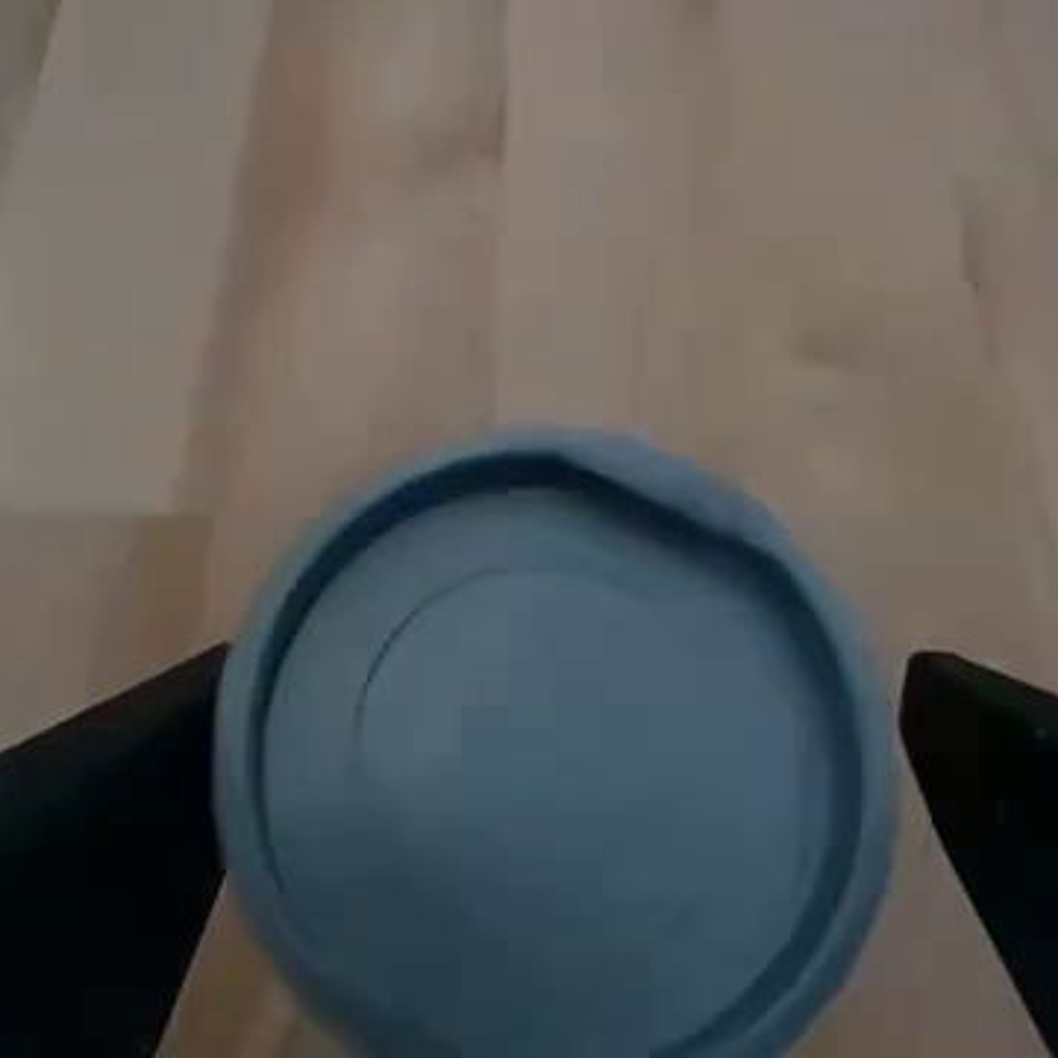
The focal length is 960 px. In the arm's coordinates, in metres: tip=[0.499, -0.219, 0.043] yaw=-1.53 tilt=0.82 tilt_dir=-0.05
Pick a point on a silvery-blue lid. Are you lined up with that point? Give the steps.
Silvery-blue lid: at (556, 750)
Spot straight below the gripper: (602, 704)
Offset right in the image ~ -0.008 m
Offset up in the image ~ -0.010 m
Image right, in the arm's axes = (cos(yaw), sin(yaw)) = (cos(-1.53), sin(-1.53)) = (0.041, -0.999)
Image up, in the arm's axes = (-sin(yaw), cos(yaw)) = (0.999, 0.041)
Move = offset right * image right + offset up * image up = -0.008 * (0.041, -0.999) + (-0.010) * (0.999, 0.041) = (-0.010, 0.008) m
New position = tip + move = (0.499, -0.219) + (-0.010, 0.008) = (0.489, -0.211) m
Length of the move = sqrt((-0.010)**2 + 0.008**2) = 0.013 m
Lined up (within 0.02 m)? 0.013 < 0.02, so yes
